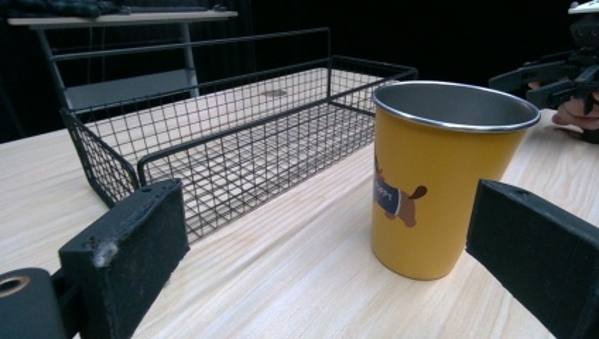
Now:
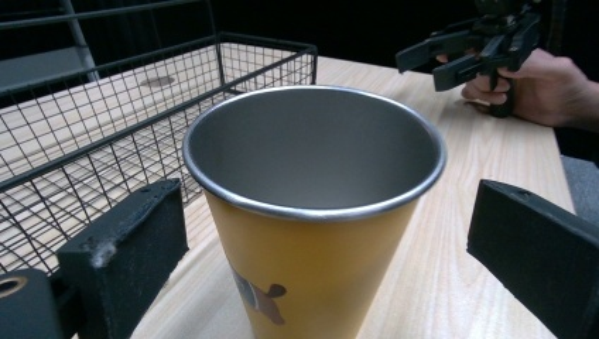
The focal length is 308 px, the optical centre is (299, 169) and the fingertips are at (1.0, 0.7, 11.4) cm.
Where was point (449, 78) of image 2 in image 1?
[543, 99]
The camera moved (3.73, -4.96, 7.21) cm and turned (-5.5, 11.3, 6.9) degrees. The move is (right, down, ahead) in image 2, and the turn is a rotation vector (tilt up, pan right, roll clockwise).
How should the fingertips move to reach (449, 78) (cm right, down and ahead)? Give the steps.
Same point in image 1: (543, 99)
Lens distortion: small
With the camera's turn undone = (543, 99) rotated by (5.5, -11.3, -6.9) degrees = (451, 54)
Shift in y = 54 - 78 = -24 px
Pixels from centre = 54 - 169 = -115 px
Depth = (focal length × move down - pixels from centre × move ahead) / shift = (308 × (-4.96) - (-115) × 7.21) / (-24) = (-1527.68 - (-829.15)) / (-24) = -698.53 / (-24) = 29.1 cm
Right of the camera ≈ 14.4 cm
Down from the camera ≈ -8.7 cm
Offset = (right, down, depth) - fingertips = (14.4, -8.7, 29.1) - (1.0, 0.7, 11.4) = (13.4, -9.4, 17.7) cm
Between the fingers? no
